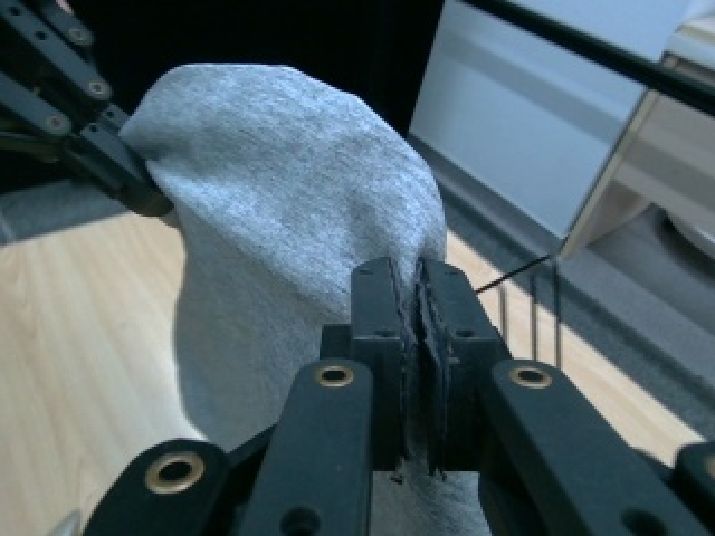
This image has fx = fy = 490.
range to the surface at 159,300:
19.5 in
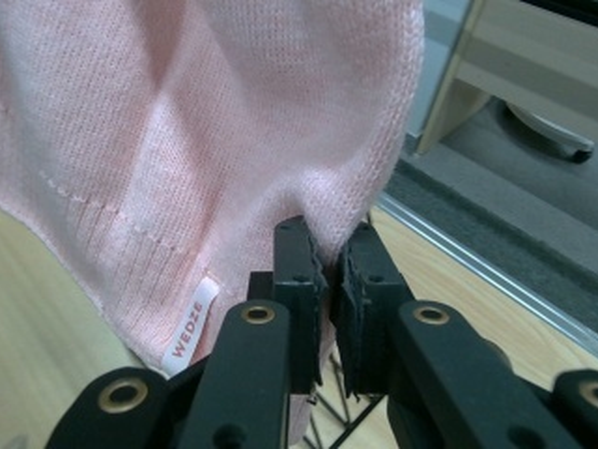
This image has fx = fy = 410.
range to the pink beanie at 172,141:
5.9 in
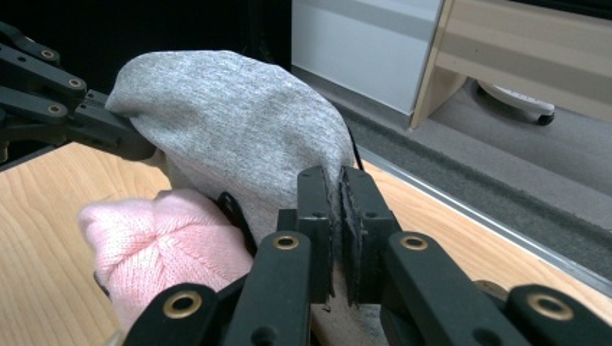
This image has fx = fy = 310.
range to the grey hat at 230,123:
5.0 in
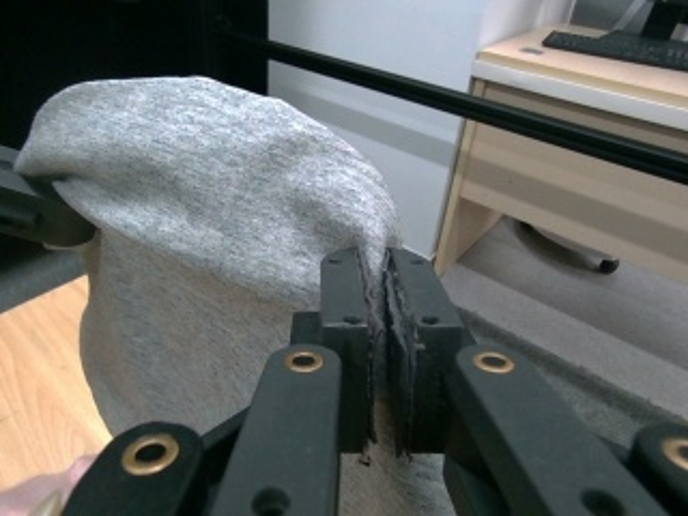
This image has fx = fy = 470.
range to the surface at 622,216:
45.6 in
